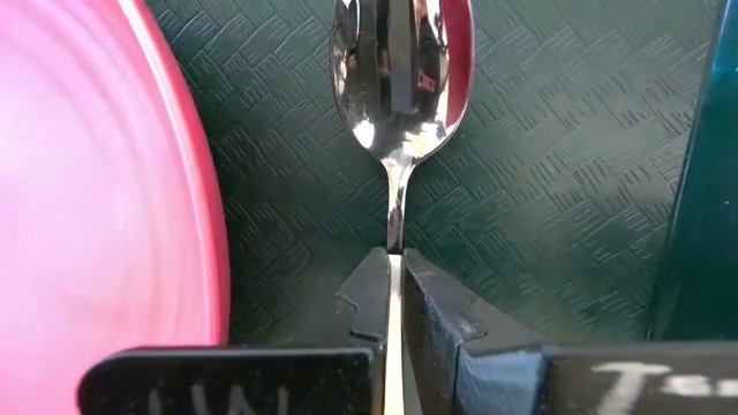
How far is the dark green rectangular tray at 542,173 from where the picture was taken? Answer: 11.0 cm.
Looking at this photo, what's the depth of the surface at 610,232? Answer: 10.8 cm.
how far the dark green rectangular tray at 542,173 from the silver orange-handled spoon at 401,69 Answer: 5.2 cm.
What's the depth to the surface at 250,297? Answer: 13.0 cm.
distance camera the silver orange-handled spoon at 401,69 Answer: 9.4 cm.
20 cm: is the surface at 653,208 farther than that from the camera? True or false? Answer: False.
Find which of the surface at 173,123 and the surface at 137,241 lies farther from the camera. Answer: The surface at 137,241.
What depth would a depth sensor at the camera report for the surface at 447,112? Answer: 9.8 cm.
